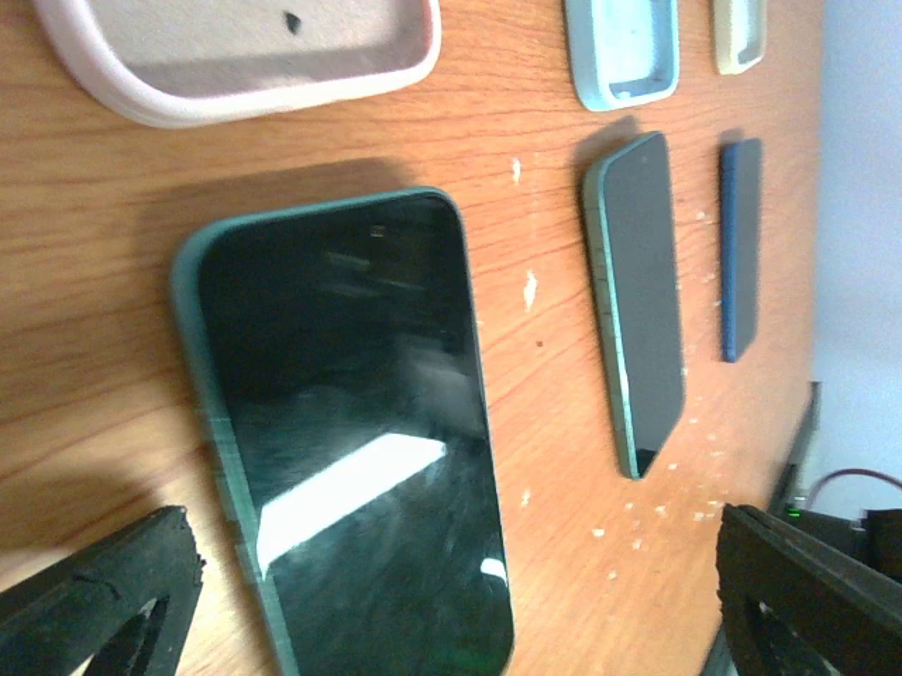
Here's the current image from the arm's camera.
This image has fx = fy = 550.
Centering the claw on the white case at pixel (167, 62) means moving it 5 cm to the left and 8 cm up.
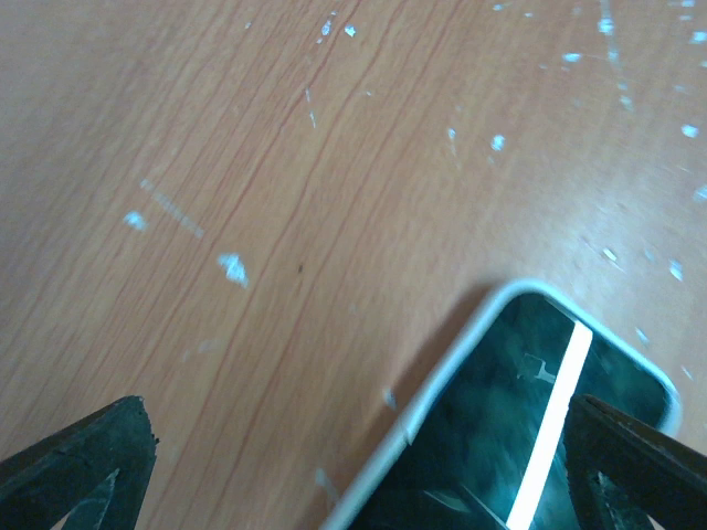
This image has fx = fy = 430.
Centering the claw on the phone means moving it 4 cm to the right and 5 cm down.
